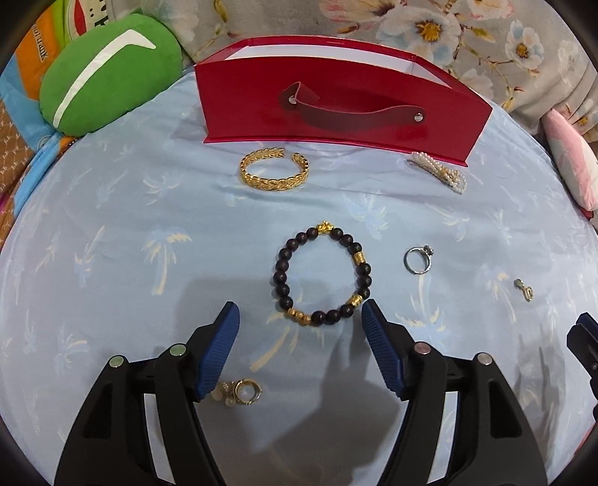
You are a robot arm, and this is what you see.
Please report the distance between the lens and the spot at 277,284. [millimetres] 133 millimetres
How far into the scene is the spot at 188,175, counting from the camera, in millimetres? 189 millimetres
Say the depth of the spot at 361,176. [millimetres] 195 millimetres
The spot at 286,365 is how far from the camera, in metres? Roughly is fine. 0.11 metres
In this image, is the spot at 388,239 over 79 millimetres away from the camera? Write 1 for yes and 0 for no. 1
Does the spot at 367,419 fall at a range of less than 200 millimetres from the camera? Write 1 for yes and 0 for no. 1
